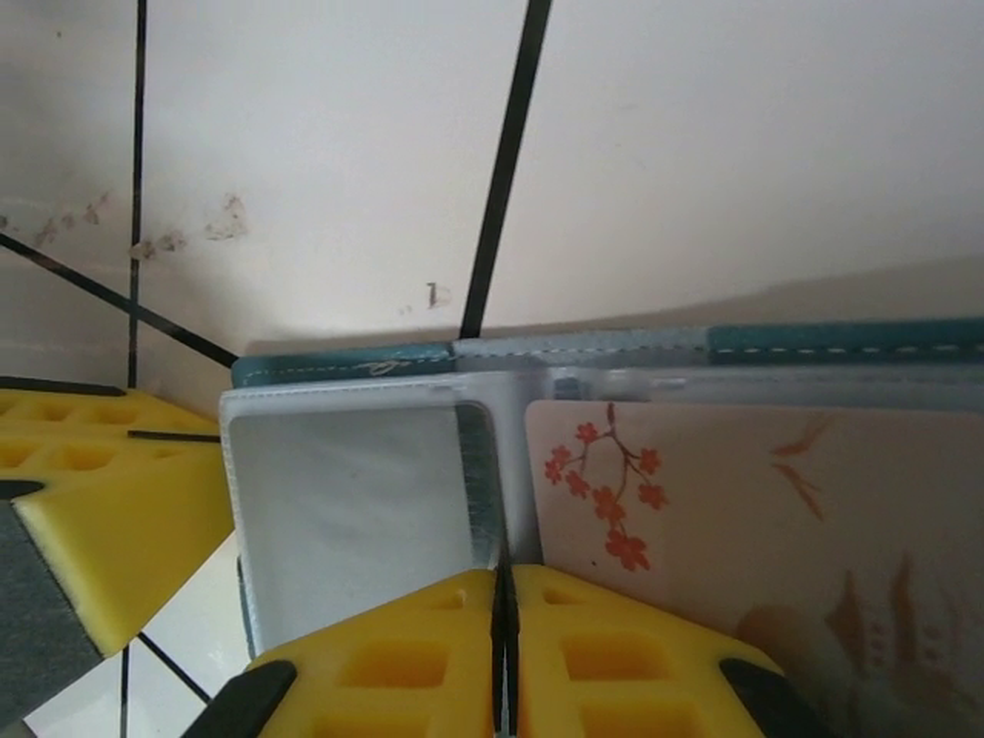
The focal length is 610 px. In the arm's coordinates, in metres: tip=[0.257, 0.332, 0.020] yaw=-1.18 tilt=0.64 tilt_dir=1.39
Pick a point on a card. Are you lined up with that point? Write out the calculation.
Card: at (807, 531)
Going straight down, the gripper lands at: (546, 566)
Error right in the picture ~ 0.040 m
Error up in the picture ~ 0.015 m
Picture right, in the arm's axes = (cos(yaw), sin(yaw)) = (cos(-1.18), sin(-1.18)) = (0.381, -0.925)
Picture up, in the arm's axes = (-sin(yaw), cos(yaw)) = (0.925, 0.381)
Move = error right * picture right + error up * picture up = 0.040 * (0.381, -0.925) + 0.015 * (0.925, 0.381) = (0.029, -0.031) m
Goal = tip + move = (0.257, 0.332) + (0.029, -0.031) = (0.286, 0.301) m
Length of the move = sqrt(0.029**2 + (-0.031)**2) = 0.042 m
Lined up (within 0.02 m)? 0.042 >= 0.02, so no
